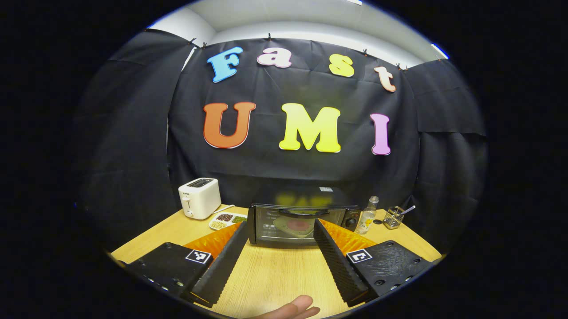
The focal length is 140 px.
Between the point at (238, 231) and the point at (295, 55), what's closest to the camera? Answer in a sentence. In the comparison between the point at (238, 231) and the point at (295, 55), the closer to the camera is the point at (238, 231).
From where this photo was taken, how far away is the point at (173, 202)? No need to be exact. Answer in a sentence. The distance between the lens and the point at (173, 202) is 71 centimetres.
Looking from the camera, how much further away is the point at (264, 88) than the point at (277, 267)? No need to be exact. Answer in a sentence. The camera's distance to the point at (264, 88) is greater than its distance to the point at (277, 267) by 42 centimetres.
Now find how far the point at (277, 267) is from the point at (173, 202). No need to be exact. Answer in a sentence. The real-world distance between the point at (173, 202) and the point at (277, 267) is approximately 83 centimetres.
